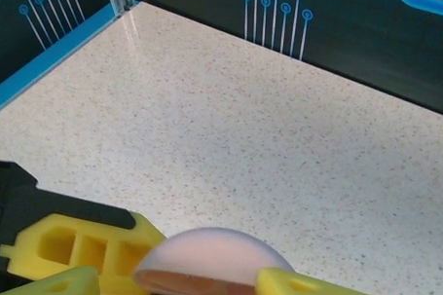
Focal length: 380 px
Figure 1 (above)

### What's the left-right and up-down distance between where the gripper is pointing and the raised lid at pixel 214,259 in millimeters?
Right 9mm / up 6mm.

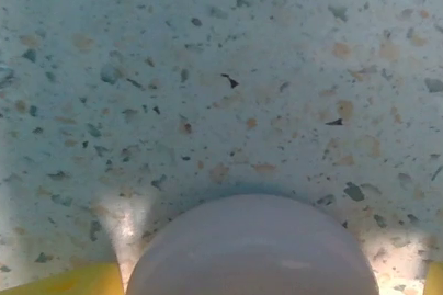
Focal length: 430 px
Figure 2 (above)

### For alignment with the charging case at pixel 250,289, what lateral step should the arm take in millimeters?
Left 4mm.

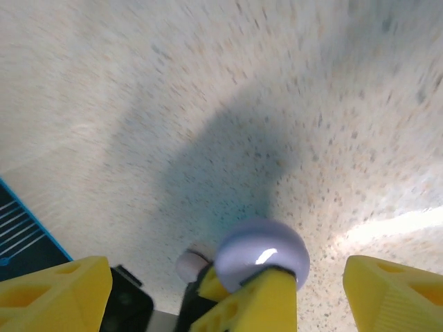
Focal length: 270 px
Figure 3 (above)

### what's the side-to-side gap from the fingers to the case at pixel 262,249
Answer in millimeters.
Right 17mm.

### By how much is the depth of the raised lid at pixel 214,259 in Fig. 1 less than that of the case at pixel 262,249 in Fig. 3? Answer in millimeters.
33mm.

